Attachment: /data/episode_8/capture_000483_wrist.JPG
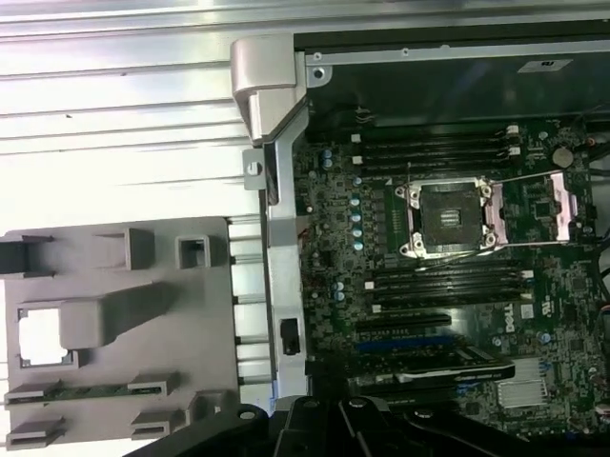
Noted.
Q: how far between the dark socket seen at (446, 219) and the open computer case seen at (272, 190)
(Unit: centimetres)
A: 20.7 centimetres
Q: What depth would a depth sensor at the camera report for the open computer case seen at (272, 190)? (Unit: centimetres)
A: 22.4 centimetres
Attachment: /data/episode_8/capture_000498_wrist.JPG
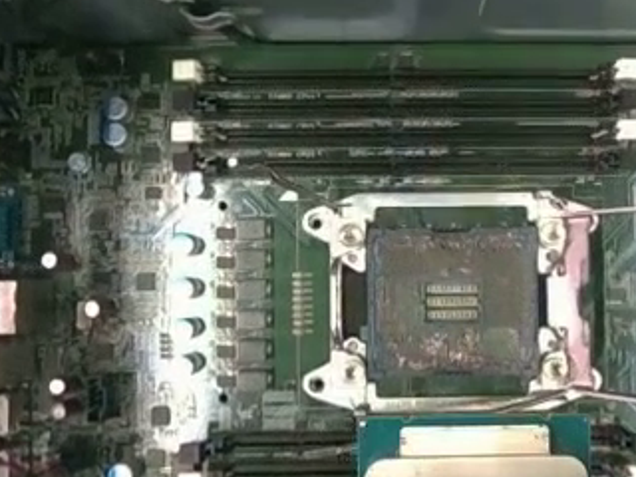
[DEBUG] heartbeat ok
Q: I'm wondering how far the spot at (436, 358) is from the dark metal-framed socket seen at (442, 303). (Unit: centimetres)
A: 1.9 centimetres
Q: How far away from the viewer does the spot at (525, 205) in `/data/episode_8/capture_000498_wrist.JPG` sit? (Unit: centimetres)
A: 27.1 centimetres
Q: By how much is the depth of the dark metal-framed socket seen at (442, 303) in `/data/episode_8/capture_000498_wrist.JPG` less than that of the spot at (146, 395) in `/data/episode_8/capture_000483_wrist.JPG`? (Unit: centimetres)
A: 6.9 centimetres
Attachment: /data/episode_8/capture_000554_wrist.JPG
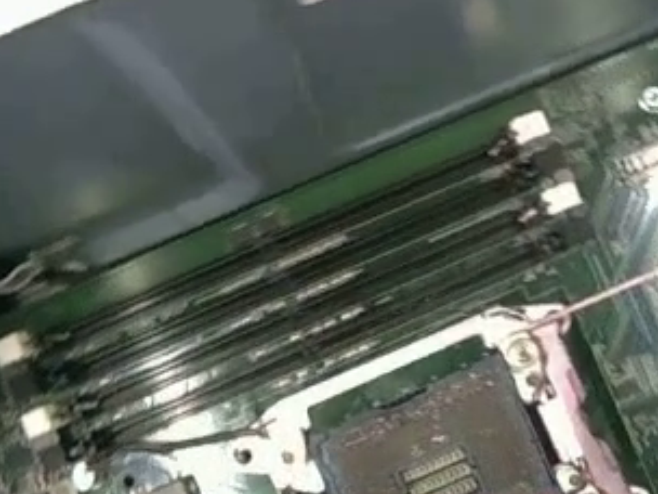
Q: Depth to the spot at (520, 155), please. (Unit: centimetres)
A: 23.4 centimetres
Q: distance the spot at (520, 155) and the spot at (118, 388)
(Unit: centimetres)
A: 12.9 centimetres
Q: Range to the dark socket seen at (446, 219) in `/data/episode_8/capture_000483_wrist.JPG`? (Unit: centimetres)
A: 36.0 centimetres
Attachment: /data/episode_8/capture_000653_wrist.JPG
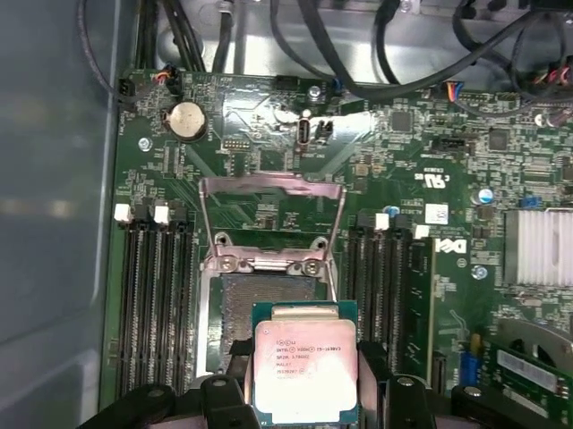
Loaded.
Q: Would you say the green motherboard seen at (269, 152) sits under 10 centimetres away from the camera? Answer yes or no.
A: no
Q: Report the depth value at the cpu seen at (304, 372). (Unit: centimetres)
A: 14.3 centimetres
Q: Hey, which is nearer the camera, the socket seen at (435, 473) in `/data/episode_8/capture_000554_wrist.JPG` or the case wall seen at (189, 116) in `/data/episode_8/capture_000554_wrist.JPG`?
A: the case wall
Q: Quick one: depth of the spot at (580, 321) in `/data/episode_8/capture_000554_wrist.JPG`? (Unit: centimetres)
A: 23.6 centimetres
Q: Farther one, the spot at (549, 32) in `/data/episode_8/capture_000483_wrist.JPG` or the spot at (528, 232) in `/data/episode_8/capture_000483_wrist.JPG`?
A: the spot at (528, 232) in `/data/episode_8/capture_000483_wrist.JPG`
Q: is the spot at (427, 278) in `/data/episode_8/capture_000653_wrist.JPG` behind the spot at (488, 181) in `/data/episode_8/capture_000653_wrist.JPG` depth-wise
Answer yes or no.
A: no
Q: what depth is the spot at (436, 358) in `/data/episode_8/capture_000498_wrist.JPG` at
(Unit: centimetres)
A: 27.0 centimetres
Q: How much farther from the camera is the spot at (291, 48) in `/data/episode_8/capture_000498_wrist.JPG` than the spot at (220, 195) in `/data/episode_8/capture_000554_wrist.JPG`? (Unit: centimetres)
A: 4.7 centimetres
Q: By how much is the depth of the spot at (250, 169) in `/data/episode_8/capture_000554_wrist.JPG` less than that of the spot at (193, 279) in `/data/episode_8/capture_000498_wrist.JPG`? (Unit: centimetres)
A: 6.0 centimetres
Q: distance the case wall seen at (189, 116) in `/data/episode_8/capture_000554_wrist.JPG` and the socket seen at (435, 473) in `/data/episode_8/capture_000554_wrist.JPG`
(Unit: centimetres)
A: 11.9 centimetres
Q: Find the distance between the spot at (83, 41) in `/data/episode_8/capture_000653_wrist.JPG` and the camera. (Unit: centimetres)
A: 16.3 centimetres
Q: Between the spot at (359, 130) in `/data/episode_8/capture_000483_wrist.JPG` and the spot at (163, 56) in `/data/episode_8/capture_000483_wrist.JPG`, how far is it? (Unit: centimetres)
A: 21.2 centimetres
